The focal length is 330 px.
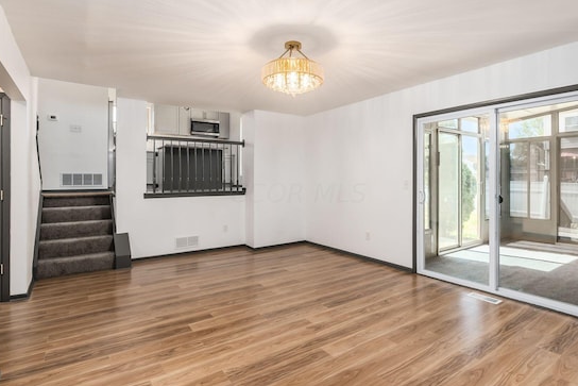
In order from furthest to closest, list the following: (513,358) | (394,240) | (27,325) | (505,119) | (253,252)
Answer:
(253,252) → (394,240) → (505,119) → (27,325) → (513,358)

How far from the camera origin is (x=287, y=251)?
5717 millimetres

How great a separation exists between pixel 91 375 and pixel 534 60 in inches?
179

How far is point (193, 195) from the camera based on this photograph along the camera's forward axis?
18.3 ft

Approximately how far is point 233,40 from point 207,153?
10.8 ft

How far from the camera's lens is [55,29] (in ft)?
8.90

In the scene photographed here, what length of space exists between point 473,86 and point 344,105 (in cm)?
209

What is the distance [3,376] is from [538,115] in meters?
4.97

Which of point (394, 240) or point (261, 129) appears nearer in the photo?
point (394, 240)

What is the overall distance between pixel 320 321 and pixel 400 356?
786 millimetres

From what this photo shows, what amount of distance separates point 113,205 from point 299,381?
14.4 feet

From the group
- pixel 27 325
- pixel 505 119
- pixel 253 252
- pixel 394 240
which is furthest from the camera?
pixel 253 252

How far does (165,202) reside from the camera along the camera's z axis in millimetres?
5315

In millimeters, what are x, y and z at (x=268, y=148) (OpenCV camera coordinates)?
(-372, -815, 5947)

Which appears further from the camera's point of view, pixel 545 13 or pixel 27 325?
pixel 27 325

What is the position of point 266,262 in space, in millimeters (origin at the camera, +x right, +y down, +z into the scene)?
(-345, 1060, 5003)

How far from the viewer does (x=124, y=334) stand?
2711 millimetres

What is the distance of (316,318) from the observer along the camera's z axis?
299 cm

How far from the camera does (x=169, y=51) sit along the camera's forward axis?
314cm

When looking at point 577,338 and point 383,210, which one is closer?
point 577,338

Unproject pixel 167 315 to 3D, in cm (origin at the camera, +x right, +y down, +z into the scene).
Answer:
(-113, 114, 307)

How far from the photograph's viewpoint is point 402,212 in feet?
14.6

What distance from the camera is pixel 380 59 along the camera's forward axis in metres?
3.25
